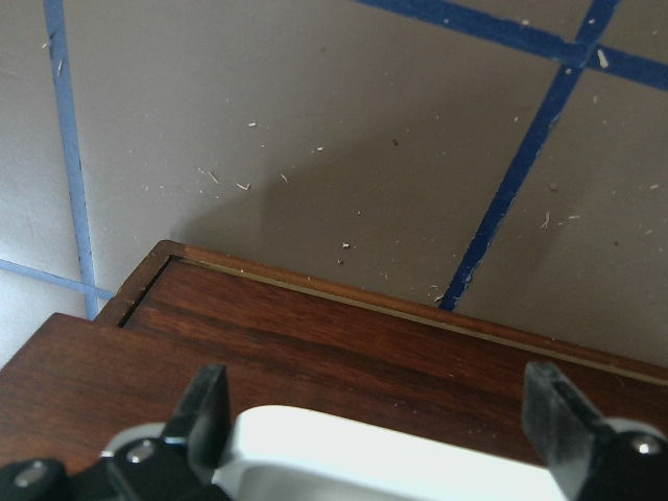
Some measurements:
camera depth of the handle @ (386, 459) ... 15.0 centimeters
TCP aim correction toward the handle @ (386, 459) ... right 0.3 centimeters, then down 2.4 centimeters
